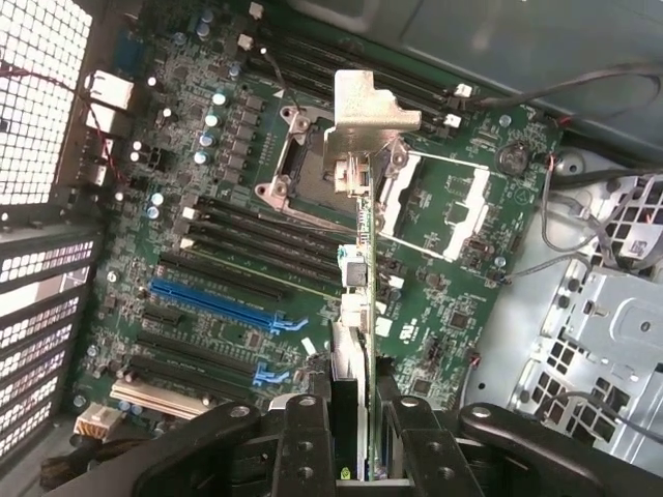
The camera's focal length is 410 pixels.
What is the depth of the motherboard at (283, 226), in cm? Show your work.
Physical size ≈ 29.4 cm
Opposite edges: (107, 202), (513, 258)
Size in the image = √((513 - 107)² + (258 - 202)²) = 410 px
Depth = focal length · physical size / size in the image = 410 · 29.4 / 410 = 29.4 cm
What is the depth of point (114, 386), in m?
0.289
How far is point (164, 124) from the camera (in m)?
0.276
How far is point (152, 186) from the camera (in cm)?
28.3
